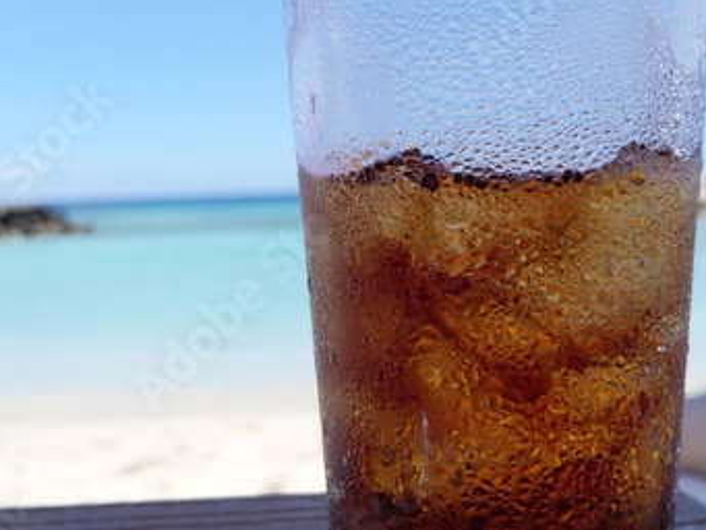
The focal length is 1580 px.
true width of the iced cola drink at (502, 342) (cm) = 7.5
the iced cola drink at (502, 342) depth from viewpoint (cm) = 30.2
